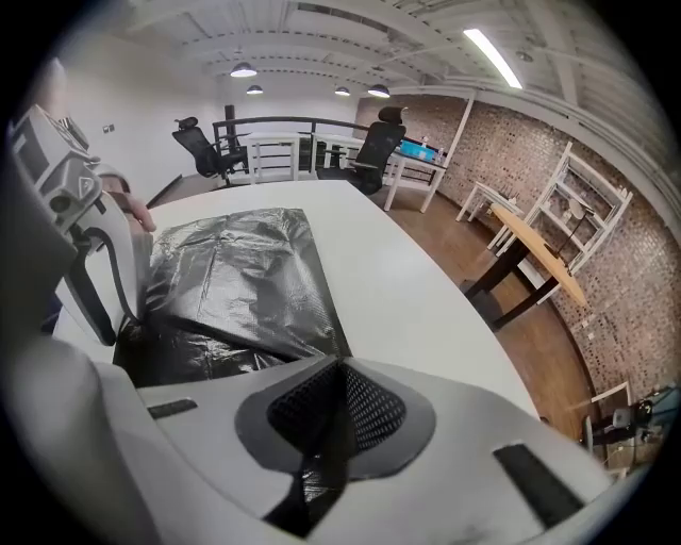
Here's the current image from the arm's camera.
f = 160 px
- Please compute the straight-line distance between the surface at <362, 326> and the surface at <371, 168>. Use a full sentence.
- Taking depth into account, the surface at <362, 326> and the surface at <371, 168> are 134.1 cm apart.
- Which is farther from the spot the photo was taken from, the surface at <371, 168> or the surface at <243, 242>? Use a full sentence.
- Between the surface at <371, 168> and the surface at <243, 242>, the more distant from the lens is the surface at <371, 168>.
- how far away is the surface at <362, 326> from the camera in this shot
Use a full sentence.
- The camera sees the surface at <362, 326> at a depth of 13.5 cm.
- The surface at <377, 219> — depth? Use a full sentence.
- From the viewpoint of this photo, the surface at <377, 219> is 26.6 cm away.
